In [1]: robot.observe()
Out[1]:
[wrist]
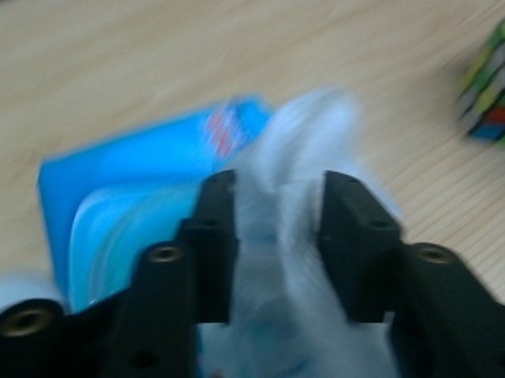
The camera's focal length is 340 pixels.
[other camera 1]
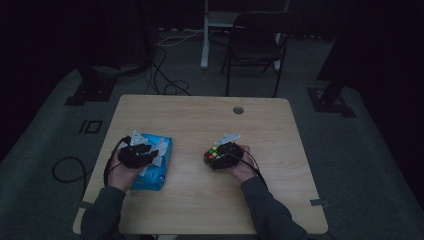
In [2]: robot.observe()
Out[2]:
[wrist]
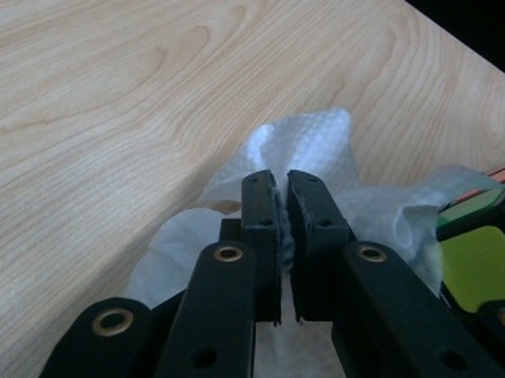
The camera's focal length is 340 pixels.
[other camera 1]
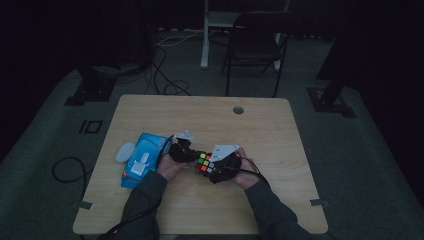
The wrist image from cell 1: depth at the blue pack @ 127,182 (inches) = 5.9
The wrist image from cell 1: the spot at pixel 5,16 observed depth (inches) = 12.4
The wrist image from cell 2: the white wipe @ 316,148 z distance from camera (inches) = 5.1
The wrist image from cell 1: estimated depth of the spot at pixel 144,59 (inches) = 11.1
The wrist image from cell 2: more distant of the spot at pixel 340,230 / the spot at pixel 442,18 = spot at pixel 442,18
